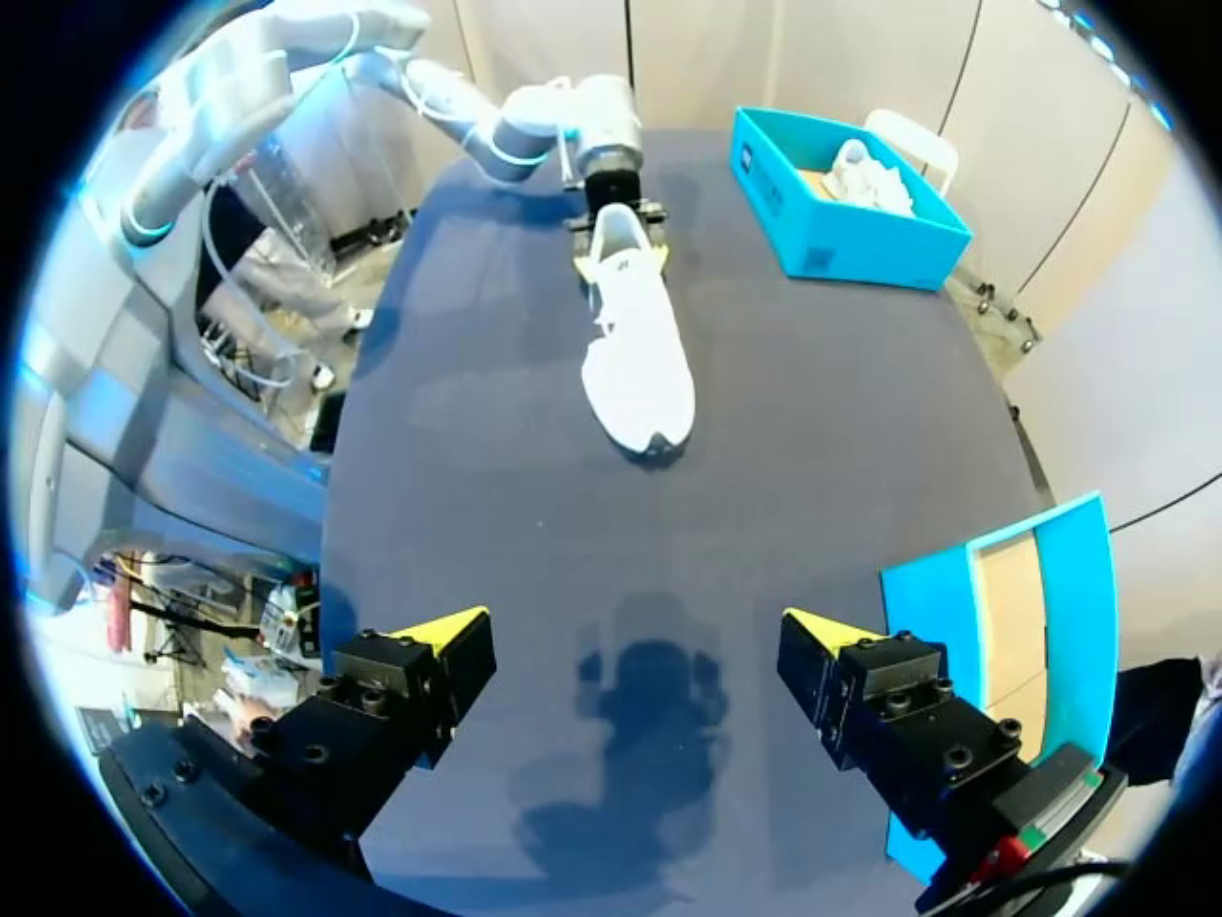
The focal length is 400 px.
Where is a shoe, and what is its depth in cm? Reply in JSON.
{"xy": [638, 383], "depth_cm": 36.3}
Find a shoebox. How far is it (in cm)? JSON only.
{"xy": [829, 239], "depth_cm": 42.6}
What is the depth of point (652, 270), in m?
0.380
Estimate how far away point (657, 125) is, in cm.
124.0
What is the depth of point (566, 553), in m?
0.380
